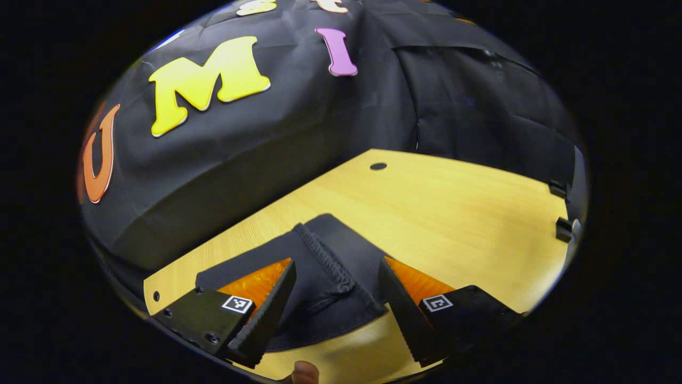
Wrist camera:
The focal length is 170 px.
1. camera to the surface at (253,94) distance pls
32.3 cm.
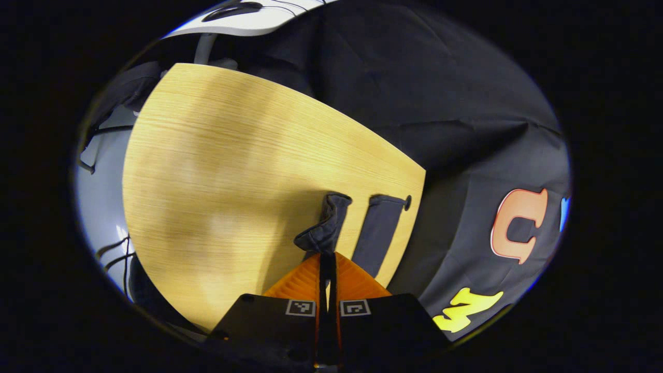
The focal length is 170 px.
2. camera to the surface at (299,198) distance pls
22.6 cm.
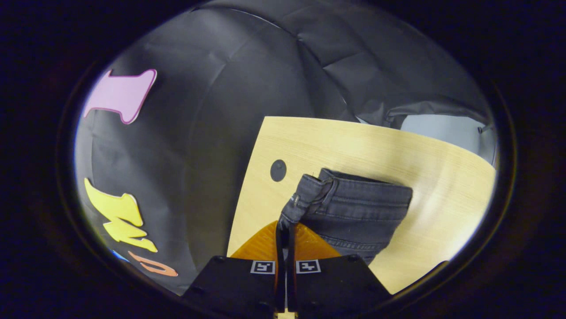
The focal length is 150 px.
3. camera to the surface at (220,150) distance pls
39.3 cm.
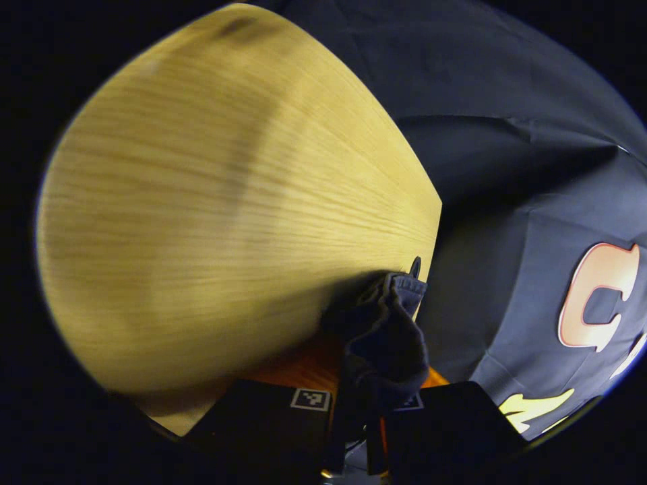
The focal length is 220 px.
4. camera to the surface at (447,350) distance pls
33.7 cm.
